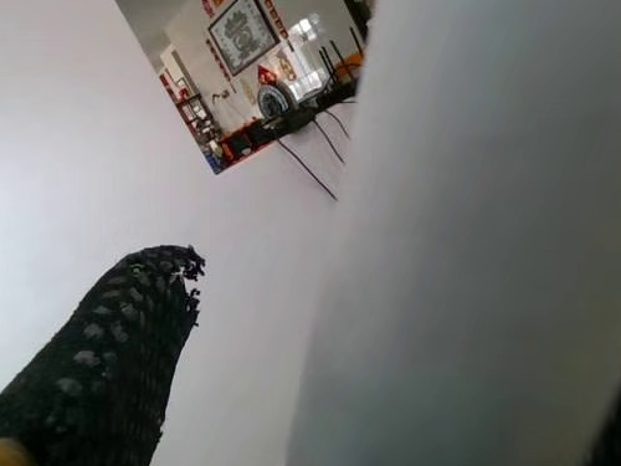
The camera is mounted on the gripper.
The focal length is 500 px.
Query: Depth-wise, which is further back, the spot at (4, 114) or the spot at (441, 57)? Answer in a sentence.
Result: The farther one is the spot at (4, 114).
Query: Distance from the spot at (117, 300) to the spot at (4, 114)? Answer in a sentence.
Result: The distance is about 88.5 centimetres.
Query: Does the spot at (586, 223) or the spot at (117, 300) sit farther from the camera? Tell me briefly.
Result: the spot at (117, 300)
Query: In this photo, does the spot at (150, 390) lie less than 3.1 centimetres from the point the shot was taken from?
Result: Nope.
Query: Tell me the distance between the camera and the spot at (425, 39). Tell me briefly.
Result: 6.2 centimetres, roughly.
Query: Give me the direct distance from the spot at (150, 390) to the spot at (441, 57). Answer in a sentence.
Result: They're about 6.1 centimetres apart.
Query: Is the spot at (154, 430) more than 4.3 centimetres from where the picture was taken?
Result: Yep.
